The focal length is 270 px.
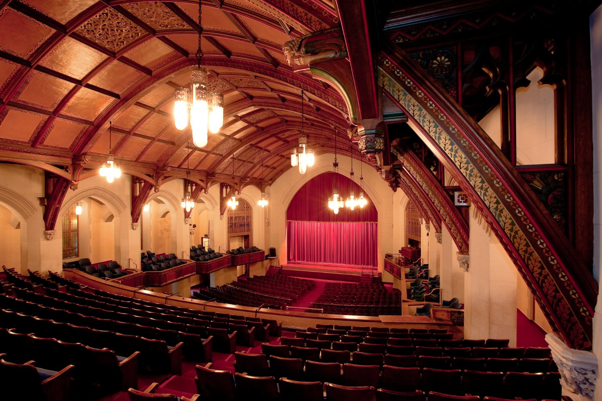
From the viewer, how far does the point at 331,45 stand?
1.75 metres

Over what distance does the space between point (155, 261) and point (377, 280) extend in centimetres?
1299

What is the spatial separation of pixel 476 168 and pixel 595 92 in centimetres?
79

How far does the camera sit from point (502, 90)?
1832 millimetres

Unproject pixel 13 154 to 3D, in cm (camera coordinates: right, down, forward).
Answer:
(-804, -128, 743)

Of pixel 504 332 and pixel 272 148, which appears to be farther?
pixel 272 148

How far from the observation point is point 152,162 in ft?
38.5

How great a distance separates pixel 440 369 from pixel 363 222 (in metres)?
16.2

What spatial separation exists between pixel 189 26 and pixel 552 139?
631 cm

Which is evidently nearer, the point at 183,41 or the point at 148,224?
the point at 183,41

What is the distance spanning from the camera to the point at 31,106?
6.81 metres

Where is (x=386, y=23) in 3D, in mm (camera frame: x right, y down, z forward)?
(617, -1274, 1918)

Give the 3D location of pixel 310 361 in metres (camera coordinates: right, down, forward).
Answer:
(0.11, 1.76, 2.91)

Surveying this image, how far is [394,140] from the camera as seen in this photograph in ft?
15.2

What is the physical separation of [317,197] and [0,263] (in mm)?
16554

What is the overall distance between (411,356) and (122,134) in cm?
1060

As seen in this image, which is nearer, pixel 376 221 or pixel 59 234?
pixel 59 234

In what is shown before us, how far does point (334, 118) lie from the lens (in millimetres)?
7738

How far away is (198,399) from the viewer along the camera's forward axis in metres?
2.60

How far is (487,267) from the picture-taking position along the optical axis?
16.9ft

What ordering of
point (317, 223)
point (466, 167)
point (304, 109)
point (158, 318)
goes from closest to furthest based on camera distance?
point (466, 167) → point (158, 318) → point (304, 109) → point (317, 223)

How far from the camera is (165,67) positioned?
708 cm

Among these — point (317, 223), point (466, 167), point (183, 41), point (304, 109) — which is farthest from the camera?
point (317, 223)
